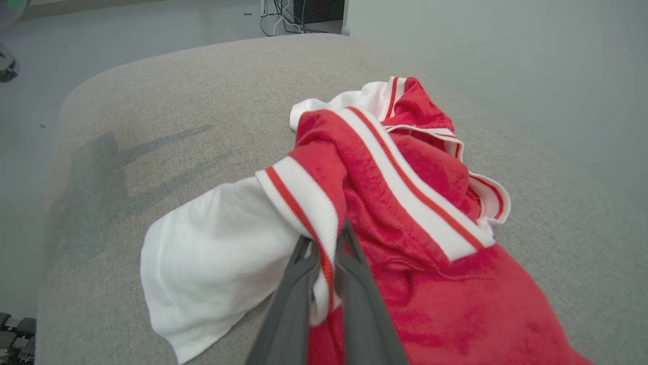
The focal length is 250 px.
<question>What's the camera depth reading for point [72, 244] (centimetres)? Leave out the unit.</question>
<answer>18.8</answer>
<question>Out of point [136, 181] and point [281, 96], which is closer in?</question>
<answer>point [136, 181]</answer>
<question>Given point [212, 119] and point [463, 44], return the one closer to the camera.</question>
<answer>point [212, 119]</answer>
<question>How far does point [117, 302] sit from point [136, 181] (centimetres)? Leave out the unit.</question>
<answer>11.0</answer>
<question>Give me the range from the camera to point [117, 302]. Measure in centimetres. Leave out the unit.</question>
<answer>16.4</answer>
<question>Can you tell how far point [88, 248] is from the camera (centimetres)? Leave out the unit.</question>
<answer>18.8</answer>
